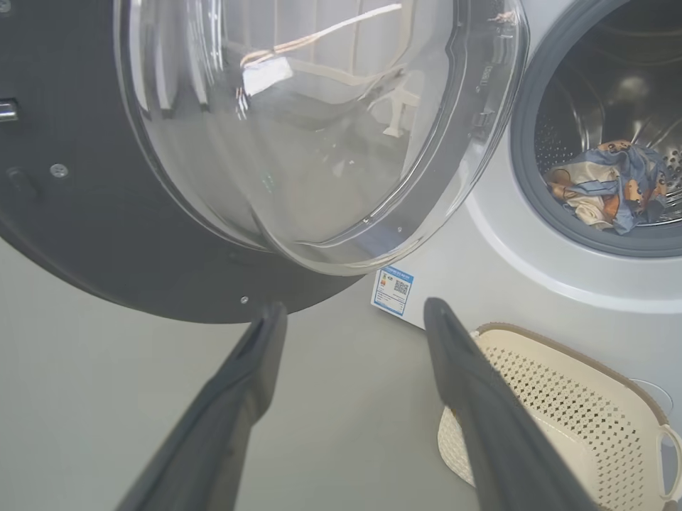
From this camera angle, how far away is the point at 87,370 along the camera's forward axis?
0.537 meters

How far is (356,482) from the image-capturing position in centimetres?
44.7

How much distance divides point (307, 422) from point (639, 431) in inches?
18.27

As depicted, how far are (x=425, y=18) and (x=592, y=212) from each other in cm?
36.2

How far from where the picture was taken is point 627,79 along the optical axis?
57.2 centimetres

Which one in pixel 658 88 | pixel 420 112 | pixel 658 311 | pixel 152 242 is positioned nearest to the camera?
pixel 152 242

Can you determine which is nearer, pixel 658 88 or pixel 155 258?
pixel 155 258

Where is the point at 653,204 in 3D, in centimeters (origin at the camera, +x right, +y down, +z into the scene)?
(42.6, -7.0, 42.8)

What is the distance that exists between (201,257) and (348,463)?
1.194 ft

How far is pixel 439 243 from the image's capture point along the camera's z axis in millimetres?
531

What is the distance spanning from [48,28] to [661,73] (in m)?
0.826

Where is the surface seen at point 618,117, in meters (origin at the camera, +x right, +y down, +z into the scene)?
(0.531, -0.265, 0.605)

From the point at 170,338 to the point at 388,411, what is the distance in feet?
1.254

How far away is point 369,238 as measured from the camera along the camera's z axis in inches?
12.69

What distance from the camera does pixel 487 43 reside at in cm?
26.5

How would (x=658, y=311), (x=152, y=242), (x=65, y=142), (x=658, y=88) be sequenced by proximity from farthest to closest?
(x=658, y=88)
(x=658, y=311)
(x=152, y=242)
(x=65, y=142)

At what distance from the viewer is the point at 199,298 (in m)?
0.282

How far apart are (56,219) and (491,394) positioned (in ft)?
0.746

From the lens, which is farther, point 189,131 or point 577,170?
point 577,170

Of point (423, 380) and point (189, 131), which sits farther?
point (423, 380)

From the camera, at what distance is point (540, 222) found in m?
0.456

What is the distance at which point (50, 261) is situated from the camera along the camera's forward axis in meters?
0.202

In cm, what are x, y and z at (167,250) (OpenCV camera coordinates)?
(-11.8, -0.3, 24.2)
